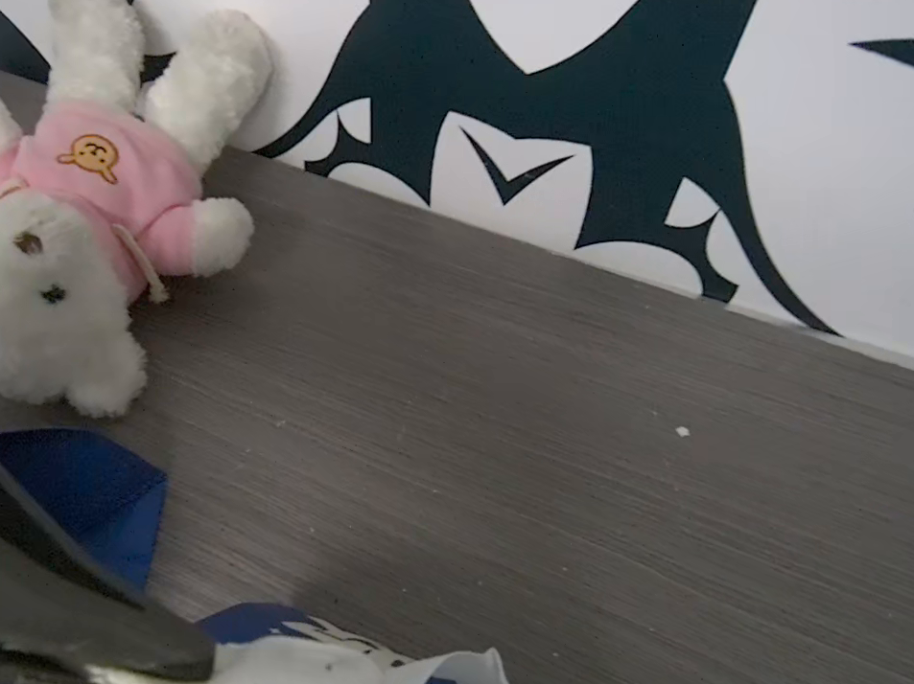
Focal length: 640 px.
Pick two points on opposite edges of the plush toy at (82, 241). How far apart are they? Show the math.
Real size ~ 29.8 cm
Endpoints: (50, 399), (131, 7)
Apparent size = sqrt((131 - 50)**2 + (399 - 7)**2) = 400 px
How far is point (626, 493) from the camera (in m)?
0.398
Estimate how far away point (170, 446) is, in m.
0.435
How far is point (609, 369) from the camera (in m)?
0.443
